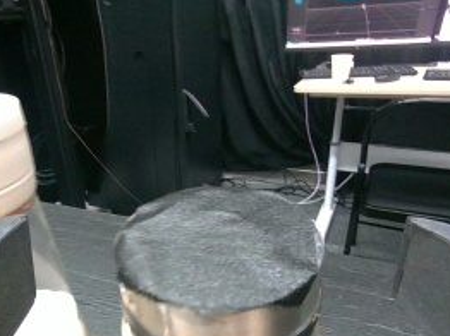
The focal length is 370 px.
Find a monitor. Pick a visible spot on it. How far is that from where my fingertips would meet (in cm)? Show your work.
Where the fingertips would meet: pixel (207, 223), depth ≈ 11.2 cm
Monitor: pixel (332, 21), depth ≈ 158.3 cm
Ahead = object depth - fingertip depth = 158.3 - 11.2 = 147.1 cm
Right of the fingertips ≈ 65.1 cm
Down from the fingertips ≈ -77.8 cm
Total distance = √(ahead² + right² + down²) = √(147.1² + 65.1² + (-77.8)²) = 178.7 cm
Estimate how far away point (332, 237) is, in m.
1.802
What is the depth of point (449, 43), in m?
1.484
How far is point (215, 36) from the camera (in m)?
1.892
